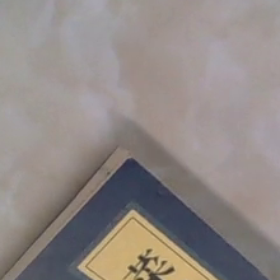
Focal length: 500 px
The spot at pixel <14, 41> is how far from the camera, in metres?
0.175 metres

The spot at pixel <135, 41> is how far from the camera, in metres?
0.188 metres

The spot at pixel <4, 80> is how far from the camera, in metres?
0.176 metres

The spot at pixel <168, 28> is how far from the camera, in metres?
0.191 metres

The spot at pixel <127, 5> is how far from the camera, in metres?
0.184 metres

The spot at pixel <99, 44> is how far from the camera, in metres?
0.184 metres

